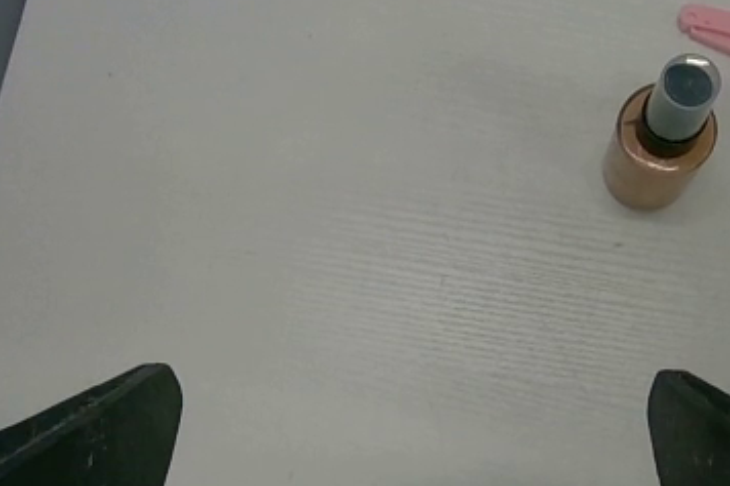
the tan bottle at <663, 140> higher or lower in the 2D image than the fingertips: higher
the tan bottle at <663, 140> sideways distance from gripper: right by 0.080 metres
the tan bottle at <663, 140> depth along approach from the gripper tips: 0.132 metres
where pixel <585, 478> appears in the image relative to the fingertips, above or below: below
